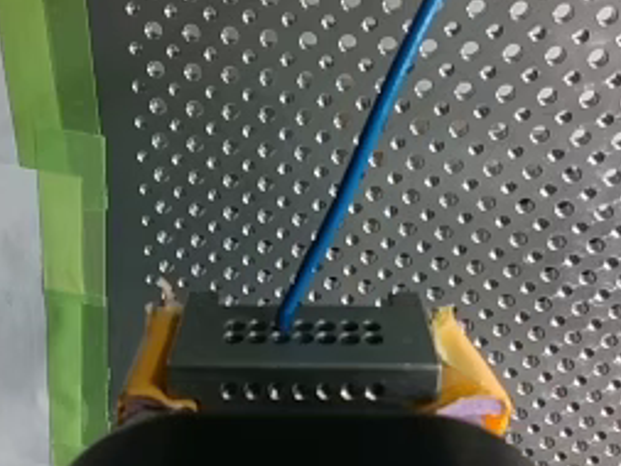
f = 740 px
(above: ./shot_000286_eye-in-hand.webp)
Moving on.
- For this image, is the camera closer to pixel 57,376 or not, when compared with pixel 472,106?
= no
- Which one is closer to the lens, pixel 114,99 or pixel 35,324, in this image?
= pixel 114,99
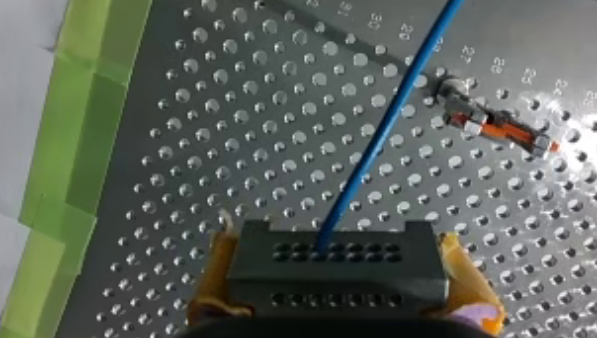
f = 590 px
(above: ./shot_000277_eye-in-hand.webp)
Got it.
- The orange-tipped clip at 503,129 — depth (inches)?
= 8.4
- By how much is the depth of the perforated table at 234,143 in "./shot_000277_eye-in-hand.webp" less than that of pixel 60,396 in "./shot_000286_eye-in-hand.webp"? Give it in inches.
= 4.2
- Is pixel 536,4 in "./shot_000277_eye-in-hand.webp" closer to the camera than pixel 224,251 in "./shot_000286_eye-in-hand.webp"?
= yes
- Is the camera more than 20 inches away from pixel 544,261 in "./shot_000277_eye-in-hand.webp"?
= no
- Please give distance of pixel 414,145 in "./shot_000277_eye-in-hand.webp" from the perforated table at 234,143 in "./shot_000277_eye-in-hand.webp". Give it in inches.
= 4.6
